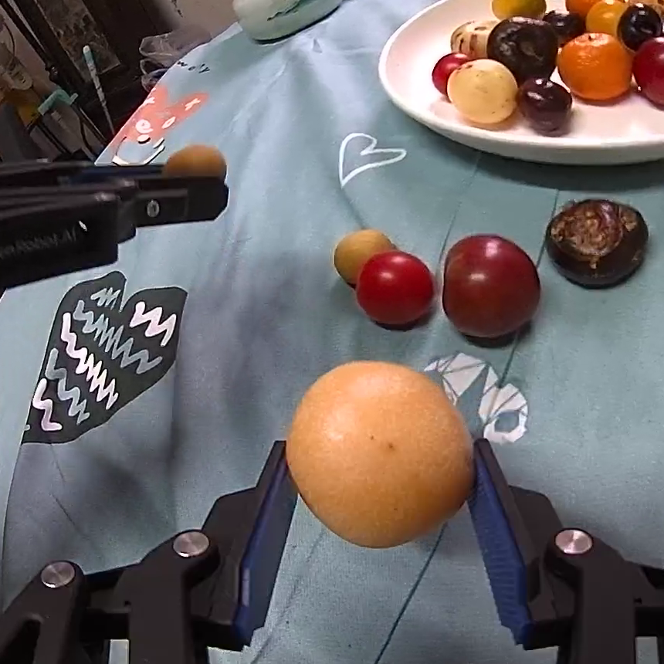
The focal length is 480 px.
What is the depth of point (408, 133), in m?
0.28
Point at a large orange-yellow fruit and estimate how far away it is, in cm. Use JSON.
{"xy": [380, 447], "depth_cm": 9.6}
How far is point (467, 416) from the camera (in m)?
0.18
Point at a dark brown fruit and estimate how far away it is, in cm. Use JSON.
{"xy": [594, 241], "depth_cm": 17.1}
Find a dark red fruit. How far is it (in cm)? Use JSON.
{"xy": [662, 67], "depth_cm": 19.3}
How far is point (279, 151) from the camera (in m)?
0.31
